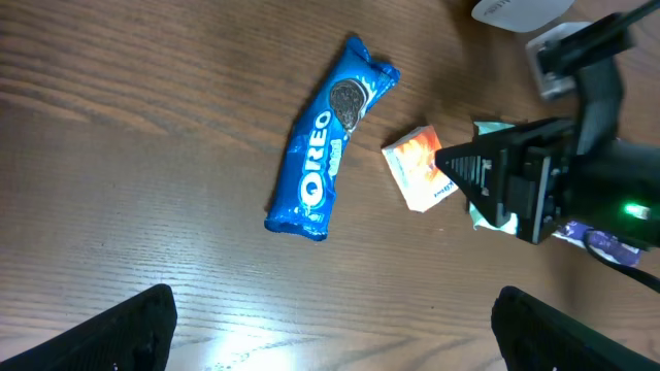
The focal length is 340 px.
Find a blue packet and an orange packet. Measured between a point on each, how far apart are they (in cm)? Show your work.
Blue packet: pixel (361, 80), depth ≈ 30.2 cm
Orange packet: pixel (425, 183), depth ≈ 33.5 cm
Gap in the image plane ≈ 11.4 cm
Depth gap = 33.5 - 30.2 = 3.3 cm
Distance = sqrt(gap in the image plane^2 + depth gap^2) = sqrt(11.4^2 + 3.3^2) = 11.9 cm
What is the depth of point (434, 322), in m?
0.385
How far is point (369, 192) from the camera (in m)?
0.349
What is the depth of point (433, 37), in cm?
35.4
